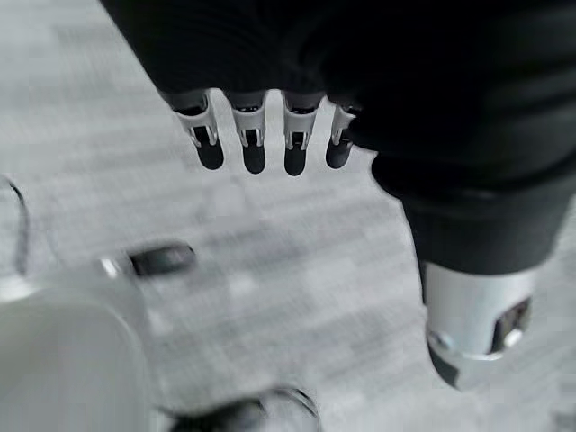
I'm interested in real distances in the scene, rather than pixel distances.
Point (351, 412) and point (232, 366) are 11.7 in apart.
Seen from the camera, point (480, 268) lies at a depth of 2.5 in.
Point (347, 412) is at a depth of 25.3 in.
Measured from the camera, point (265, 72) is 3.3 in away.
